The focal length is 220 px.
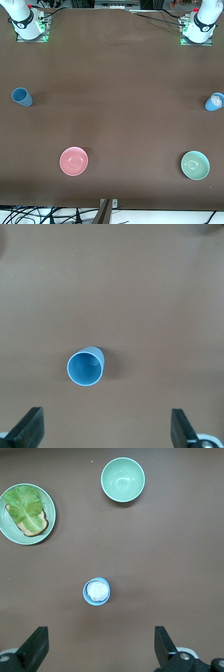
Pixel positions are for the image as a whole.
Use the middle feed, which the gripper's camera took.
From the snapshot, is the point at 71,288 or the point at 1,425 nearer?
the point at 71,288

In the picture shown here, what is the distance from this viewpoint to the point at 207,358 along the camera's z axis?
1.801 feet

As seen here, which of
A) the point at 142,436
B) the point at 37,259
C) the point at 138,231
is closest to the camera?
the point at 138,231

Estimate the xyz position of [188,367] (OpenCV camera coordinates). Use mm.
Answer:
(200, 84, 558)

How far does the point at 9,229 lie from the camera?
21.36 inches

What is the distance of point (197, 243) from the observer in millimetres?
505

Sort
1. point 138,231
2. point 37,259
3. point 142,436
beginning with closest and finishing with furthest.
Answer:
point 138,231 < point 37,259 < point 142,436

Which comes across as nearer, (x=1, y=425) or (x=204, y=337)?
(x=204, y=337)

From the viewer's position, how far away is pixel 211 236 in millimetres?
499

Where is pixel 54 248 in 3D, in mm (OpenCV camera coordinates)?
(-140, -216, 539)

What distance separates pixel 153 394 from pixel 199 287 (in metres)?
0.301

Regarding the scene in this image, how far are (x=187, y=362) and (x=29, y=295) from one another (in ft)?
1.444

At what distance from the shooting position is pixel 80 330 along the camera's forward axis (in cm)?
56.9

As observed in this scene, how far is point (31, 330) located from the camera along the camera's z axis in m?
0.581

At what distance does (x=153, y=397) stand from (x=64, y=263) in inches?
16.39

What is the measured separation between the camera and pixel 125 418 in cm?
59.8

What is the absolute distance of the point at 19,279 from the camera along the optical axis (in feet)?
1.840

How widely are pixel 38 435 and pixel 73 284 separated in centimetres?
45.2

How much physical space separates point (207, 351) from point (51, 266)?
0.450 m

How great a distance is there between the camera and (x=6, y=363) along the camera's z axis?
0.604 metres

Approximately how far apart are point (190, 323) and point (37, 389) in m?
0.445

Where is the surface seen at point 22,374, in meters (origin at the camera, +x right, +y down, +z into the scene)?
(-0.243, 0.104, 0.605)
